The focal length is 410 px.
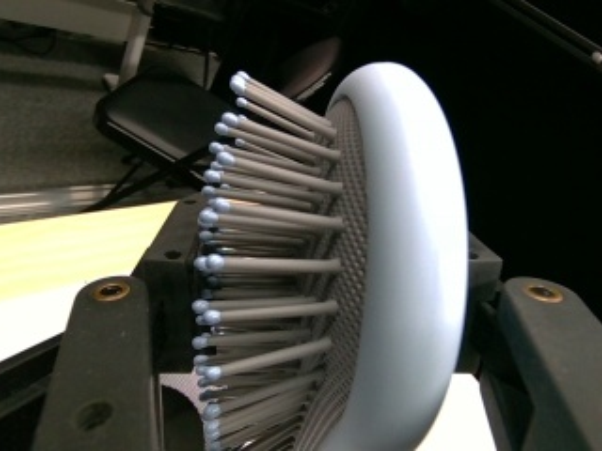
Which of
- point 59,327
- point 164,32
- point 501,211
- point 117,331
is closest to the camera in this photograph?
point 117,331

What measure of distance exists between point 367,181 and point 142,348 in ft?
0.154

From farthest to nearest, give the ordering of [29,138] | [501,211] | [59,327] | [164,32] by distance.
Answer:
[164,32], [29,138], [501,211], [59,327]

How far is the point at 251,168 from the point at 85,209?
137.0 cm

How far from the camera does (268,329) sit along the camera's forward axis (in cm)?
8.5

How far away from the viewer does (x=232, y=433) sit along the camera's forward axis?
0.083m

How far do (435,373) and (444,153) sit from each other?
0.119 feet

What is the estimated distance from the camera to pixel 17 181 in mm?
1162

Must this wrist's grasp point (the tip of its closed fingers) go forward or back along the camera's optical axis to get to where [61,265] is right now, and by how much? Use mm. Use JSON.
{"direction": "forward", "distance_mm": 274}

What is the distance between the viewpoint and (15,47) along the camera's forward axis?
1576 millimetres

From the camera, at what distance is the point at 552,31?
0.925 m

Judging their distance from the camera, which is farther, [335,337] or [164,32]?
[164,32]

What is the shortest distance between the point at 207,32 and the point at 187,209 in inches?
93.16

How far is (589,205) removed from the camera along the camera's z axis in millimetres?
981

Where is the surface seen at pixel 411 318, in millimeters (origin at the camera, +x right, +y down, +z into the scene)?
(17, 14, 64)

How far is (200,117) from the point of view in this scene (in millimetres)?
1076

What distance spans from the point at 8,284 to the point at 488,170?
1065 millimetres

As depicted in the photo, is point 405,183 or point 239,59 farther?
point 239,59

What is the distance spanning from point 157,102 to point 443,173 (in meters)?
1.087

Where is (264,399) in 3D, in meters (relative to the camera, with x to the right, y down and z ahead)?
(-0.008, 0.035, 0.083)

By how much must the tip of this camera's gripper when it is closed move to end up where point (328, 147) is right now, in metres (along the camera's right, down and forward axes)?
(0.003, -0.025, -0.019)

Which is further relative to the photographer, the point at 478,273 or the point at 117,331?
the point at 478,273

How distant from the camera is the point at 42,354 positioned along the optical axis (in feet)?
0.225

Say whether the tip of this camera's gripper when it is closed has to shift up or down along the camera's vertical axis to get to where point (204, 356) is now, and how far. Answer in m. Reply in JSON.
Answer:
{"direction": "down", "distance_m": 0.019}

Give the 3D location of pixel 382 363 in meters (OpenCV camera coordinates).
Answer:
(0.013, 0.022, 0.066)

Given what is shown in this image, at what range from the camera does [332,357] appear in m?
0.079

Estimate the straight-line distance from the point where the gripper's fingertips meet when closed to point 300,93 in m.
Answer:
0.749
